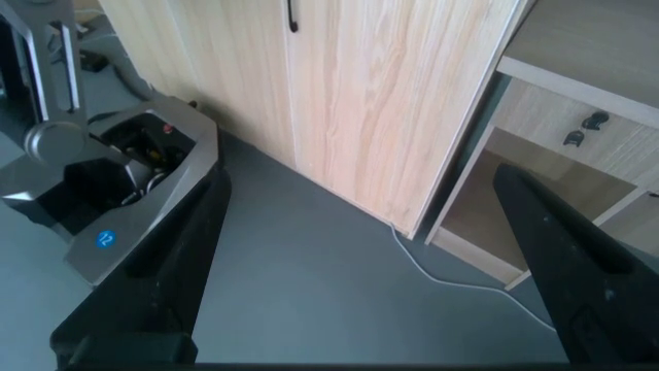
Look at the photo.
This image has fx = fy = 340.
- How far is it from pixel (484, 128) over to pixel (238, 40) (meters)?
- Around 0.625 m.
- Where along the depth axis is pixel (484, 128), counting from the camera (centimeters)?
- About 70.4 cm.
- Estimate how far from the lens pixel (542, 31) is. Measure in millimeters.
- I'd say 582 mm.
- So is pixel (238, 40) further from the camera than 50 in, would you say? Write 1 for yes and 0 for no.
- 0
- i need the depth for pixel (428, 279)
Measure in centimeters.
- 103.0 cm or so.
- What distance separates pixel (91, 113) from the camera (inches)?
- Estimated at 51.5 in.
